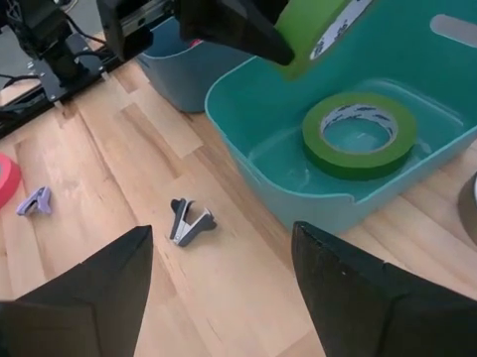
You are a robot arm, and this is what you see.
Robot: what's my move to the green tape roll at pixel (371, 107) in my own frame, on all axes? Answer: 20.2 cm to the right, 0.2 cm up and 29.7 cm forward
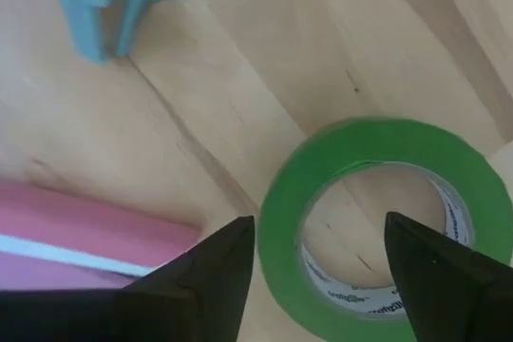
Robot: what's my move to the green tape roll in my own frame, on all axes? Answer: 1.8 cm to the right, 2.0 cm up and 3.5 cm forward
